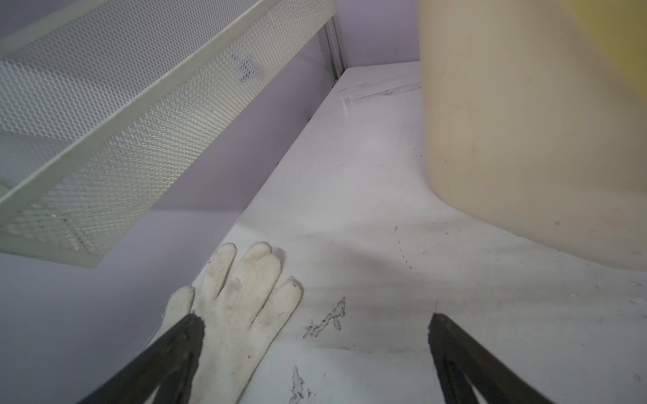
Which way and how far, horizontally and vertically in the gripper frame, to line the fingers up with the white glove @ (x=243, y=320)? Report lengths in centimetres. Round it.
left 7 cm / down 11 cm

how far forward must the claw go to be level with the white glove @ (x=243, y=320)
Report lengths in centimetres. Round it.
around 9 cm

